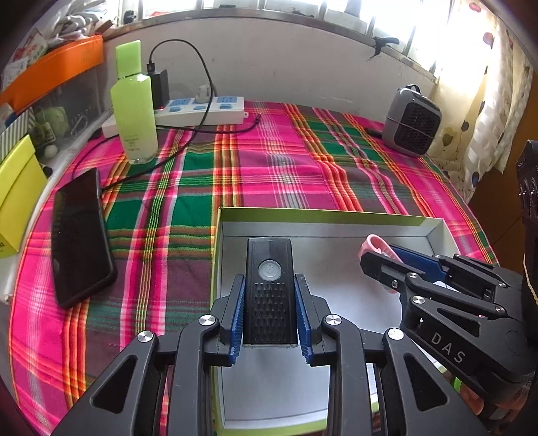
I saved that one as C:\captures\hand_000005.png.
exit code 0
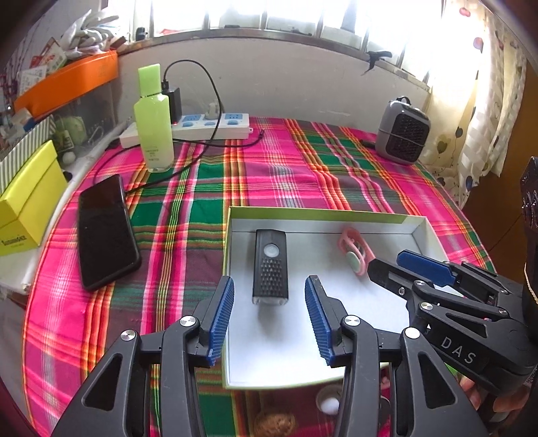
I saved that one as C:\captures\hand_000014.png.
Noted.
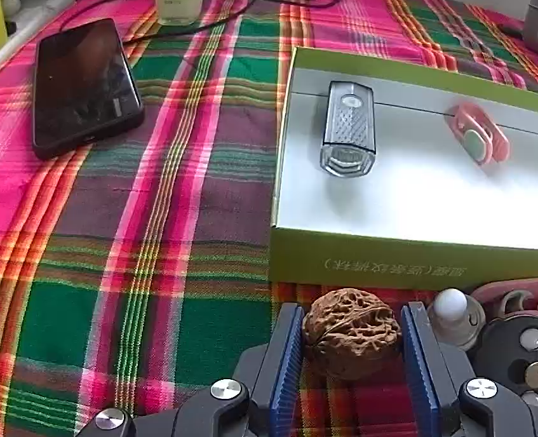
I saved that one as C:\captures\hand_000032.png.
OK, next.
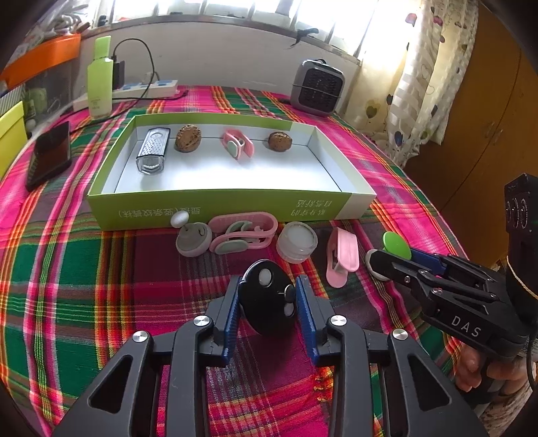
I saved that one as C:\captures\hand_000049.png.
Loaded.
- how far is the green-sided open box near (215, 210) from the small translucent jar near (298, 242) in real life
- About 6cm.
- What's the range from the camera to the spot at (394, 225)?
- 22cm, roughly.
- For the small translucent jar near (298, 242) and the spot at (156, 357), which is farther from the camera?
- It would be the small translucent jar near (298, 242).
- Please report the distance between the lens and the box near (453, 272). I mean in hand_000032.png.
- The depth is 15cm.
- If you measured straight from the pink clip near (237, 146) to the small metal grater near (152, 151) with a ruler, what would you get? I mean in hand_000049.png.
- Approximately 9cm.
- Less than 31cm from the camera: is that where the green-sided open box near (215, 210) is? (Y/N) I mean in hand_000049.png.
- Y.
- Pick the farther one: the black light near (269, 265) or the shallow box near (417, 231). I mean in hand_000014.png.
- It would be the shallow box.
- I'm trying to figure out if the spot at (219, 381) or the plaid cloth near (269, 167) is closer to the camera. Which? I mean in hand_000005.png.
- The spot at (219, 381) is closest.
